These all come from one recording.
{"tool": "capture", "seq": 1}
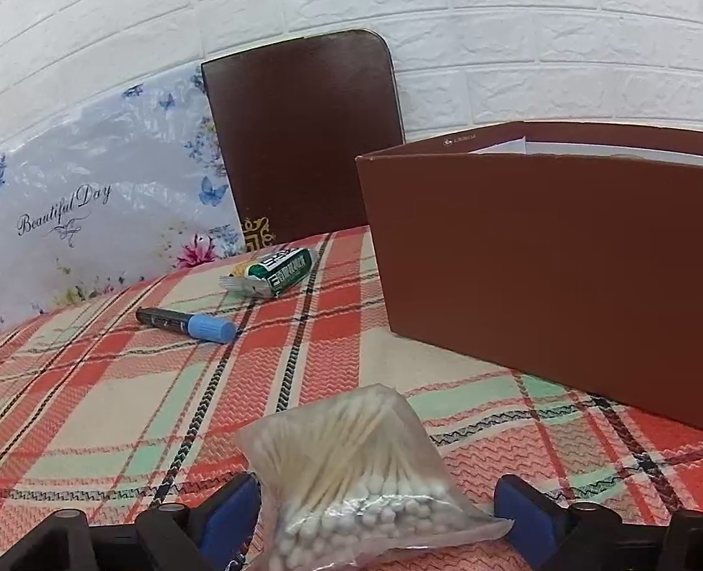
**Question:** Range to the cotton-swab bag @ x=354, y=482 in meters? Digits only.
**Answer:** 0.126

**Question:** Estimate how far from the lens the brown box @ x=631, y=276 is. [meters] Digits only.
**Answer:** 0.153

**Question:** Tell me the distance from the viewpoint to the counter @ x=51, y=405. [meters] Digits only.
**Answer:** 0.296

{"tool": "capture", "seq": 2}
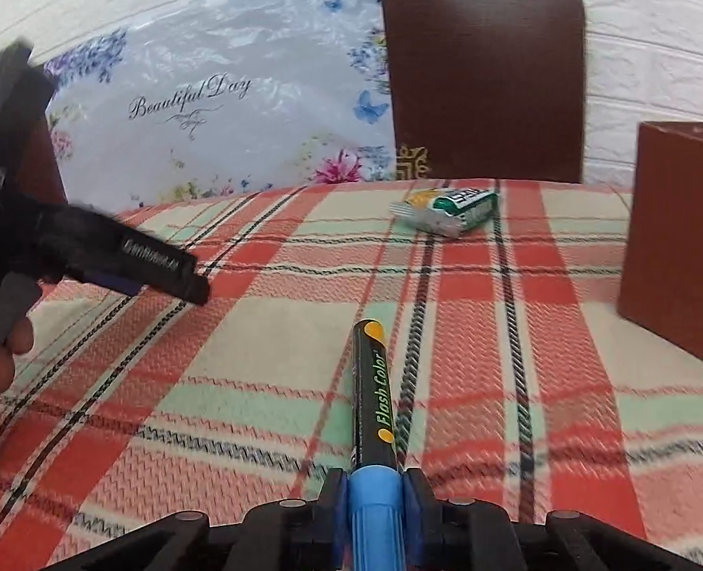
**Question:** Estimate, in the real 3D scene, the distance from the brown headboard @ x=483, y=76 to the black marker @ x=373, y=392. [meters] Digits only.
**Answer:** 0.402

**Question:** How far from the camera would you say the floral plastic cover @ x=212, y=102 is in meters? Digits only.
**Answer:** 0.515

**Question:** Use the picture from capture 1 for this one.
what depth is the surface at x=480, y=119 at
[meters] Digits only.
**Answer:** 0.536

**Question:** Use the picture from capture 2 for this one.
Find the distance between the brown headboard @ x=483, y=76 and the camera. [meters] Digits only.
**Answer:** 0.451

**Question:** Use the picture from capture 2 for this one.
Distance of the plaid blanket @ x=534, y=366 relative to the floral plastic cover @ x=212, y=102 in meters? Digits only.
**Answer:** 0.472

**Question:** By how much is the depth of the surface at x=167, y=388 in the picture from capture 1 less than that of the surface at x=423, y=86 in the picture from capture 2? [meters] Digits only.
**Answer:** 0.186

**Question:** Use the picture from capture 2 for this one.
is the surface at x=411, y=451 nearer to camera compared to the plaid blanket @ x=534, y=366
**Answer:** yes

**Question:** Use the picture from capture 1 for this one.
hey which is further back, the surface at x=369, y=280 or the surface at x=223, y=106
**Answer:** surface at x=223, y=106

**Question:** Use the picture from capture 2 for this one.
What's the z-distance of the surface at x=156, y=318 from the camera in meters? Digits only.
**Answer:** 0.281

